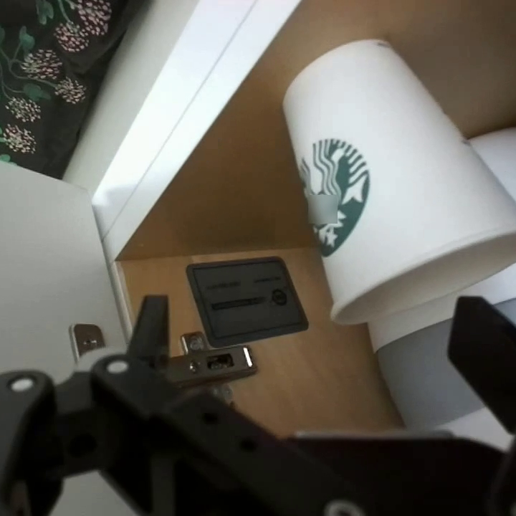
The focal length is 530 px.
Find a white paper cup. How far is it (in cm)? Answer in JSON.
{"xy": [433, 228], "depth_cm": 17.0}
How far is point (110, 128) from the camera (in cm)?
120.1
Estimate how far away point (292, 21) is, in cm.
18.6
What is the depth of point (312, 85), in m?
0.206
